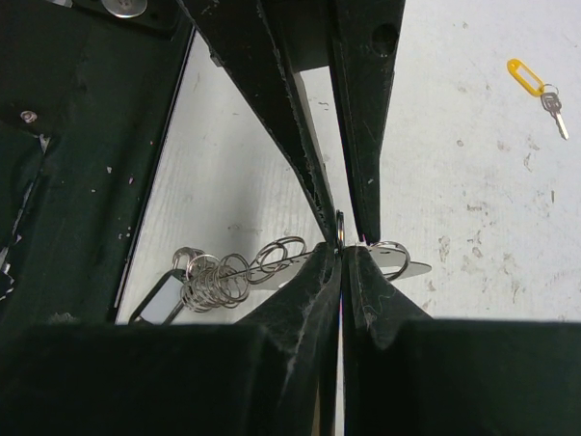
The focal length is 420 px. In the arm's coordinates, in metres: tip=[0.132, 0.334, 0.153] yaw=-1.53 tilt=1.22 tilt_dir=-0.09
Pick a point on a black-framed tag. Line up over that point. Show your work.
Black-framed tag: pixel (161, 300)
Going straight down, the gripper lands at: (268, 297)
Error right in the picture ≈ -0.067 m
Error up in the picture ≈ -0.004 m
Picture right, in the arm's axes = (cos(yaw), sin(yaw)) = (cos(-1.53), sin(-1.53)) = (0.041, -0.999)
Picture up, in the arm's axes = (-sin(yaw), cos(yaw)) = (0.999, 0.041)
Move = error right × picture right + error up × picture up = -0.067 × (0.041, -0.999) + (-0.004) × (0.999, 0.041) = (-0.007, 0.067) m
New position = tip + move = (0.132, 0.334) + (-0.007, 0.067) = (0.125, 0.401) m
Length of the move = √((-0.007)² + 0.067²) = 0.067 m
Lined up to begin with (within 0.02 m)? 0.067 ≥ 0.02, so no
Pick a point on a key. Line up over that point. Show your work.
Key: pixel (536, 85)
Going straight down, the gripper lands at: (268, 297)
Error right in the picture ≈ 0.267 m
Error up in the picture ≈ 0.228 m
Picture right, in the arm's axes = (cos(yaw), sin(yaw)) = (cos(-1.53), sin(-1.53)) = (0.041, -0.999)
Picture up, in the arm's axes = (-sin(yaw), cos(yaw)) = (0.999, 0.041)
Move = error right × picture right + error up × picture up = 0.267 × (0.041, -0.999) + 0.228 × (0.999, 0.041) = (0.239, -0.257) m
New position = tip + move = (0.132, 0.334) + (0.239, -0.257) = (0.371, 0.077) m
Length of the move = √(0.239² + (-0.257)²) = 0.351 m
Lined up to begin with (within 0.02 m)? 0.351 ≥ 0.02, so no
